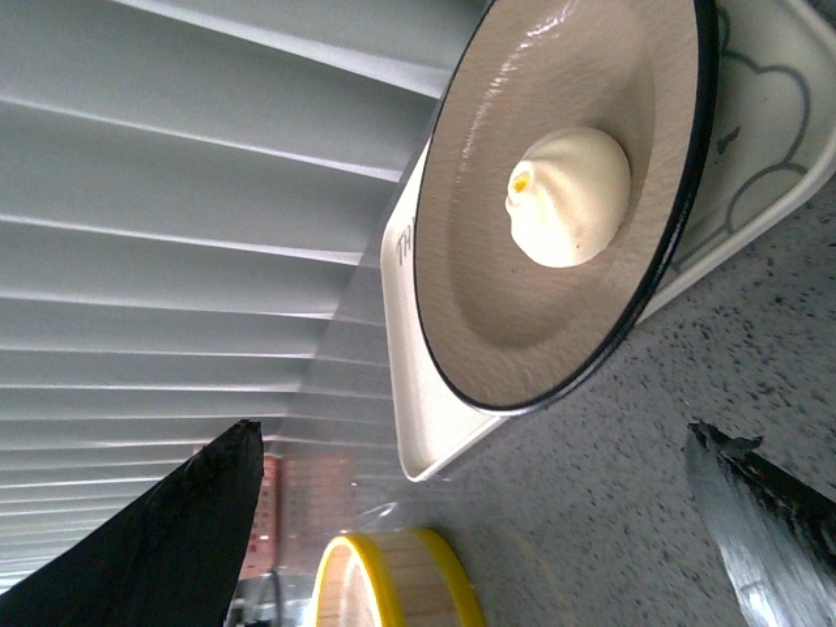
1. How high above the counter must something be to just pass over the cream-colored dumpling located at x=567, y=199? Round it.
Its top is 6 cm up.
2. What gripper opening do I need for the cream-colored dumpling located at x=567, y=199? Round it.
Looks like 5 cm.
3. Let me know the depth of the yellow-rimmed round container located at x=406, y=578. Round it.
Estimated at 33 cm.
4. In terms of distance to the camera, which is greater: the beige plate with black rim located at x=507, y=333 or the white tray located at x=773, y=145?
The beige plate with black rim is more distant.
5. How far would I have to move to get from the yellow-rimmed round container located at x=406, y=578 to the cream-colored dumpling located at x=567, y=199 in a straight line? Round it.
Straight line: 26 cm.
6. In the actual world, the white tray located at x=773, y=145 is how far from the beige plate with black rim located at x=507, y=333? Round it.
Roughly 13 cm.
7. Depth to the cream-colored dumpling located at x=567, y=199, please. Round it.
Close to 20 cm.
